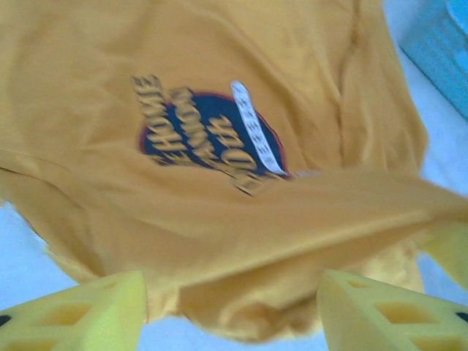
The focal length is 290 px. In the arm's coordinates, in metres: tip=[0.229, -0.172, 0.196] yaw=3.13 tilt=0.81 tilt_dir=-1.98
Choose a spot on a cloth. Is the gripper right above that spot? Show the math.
Cloth: at (227, 149)
Spot straight below the gripper: (168, 271)
Error right in the picture ≈ 0.067 m
Error up in the picture ≈ 0.119 m
Picture right, in the arm's axes = (cos(yaw), sin(yaw)) = (cos(3.13), sin(3.13)) = (-1.000, 0.012)
Picture up, in the arm's axes = (-sin(yaw), cos(yaw)) = (-0.012, -1.000)
Move = error right × picture right + error up × picture up = 0.067 × (-1.000, 0.012) + 0.119 × (-0.012, -1.000) = (-0.068, -0.118) m
New position = tip + move = (0.229, -0.172) + (-0.068, -0.118) = (0.161, -0.290) m
Distance to move = √((-0.068)² + (-0.118)²) = 0.136 m
Lined up (within 0.02 m)? 0.136 ≥ 0.02, so no
